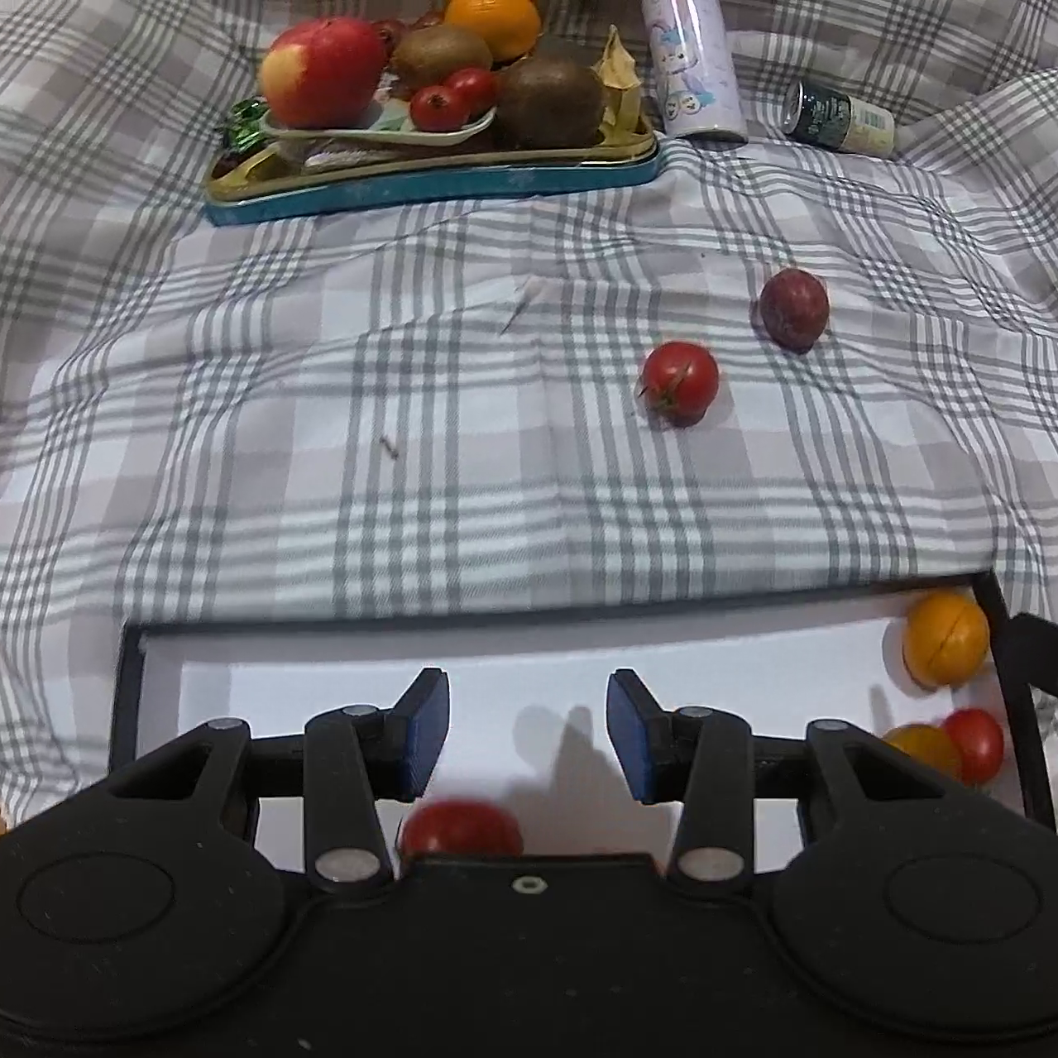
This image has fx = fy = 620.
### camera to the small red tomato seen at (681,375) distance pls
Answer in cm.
approx. 23.9 centimetres

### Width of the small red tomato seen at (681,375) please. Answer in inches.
approx. 1.3 inches

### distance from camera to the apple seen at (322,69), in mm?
approx. 248 millimetres

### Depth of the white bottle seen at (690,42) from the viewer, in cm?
approx. 33.6 centimetres

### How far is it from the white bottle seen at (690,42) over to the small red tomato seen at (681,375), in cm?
approx. 32.3 centimetres

